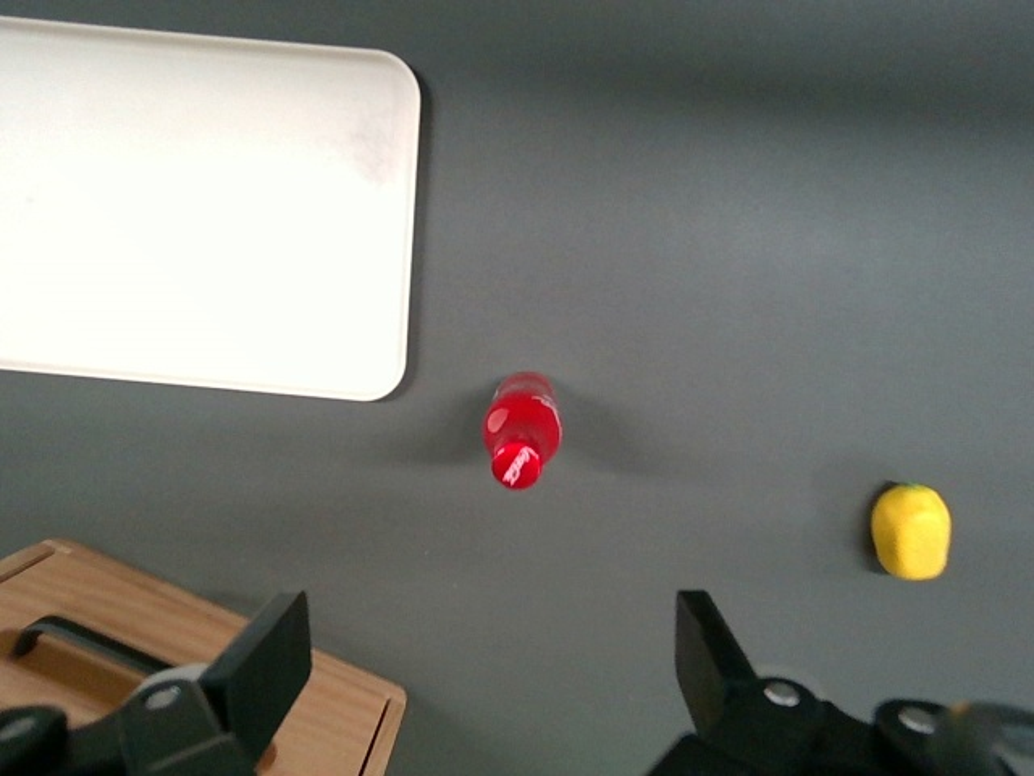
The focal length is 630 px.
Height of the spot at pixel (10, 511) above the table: 0.0 cm
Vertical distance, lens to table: 50.5 cm
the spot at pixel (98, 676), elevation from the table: 12.8 cm
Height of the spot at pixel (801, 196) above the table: 0.0 cm
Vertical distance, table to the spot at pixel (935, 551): 4.0 cm
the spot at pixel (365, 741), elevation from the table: 7.7 cm
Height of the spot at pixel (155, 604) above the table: 3.2 cm
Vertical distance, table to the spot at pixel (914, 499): 3.3 cm
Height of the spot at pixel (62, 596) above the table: 6.5 cm
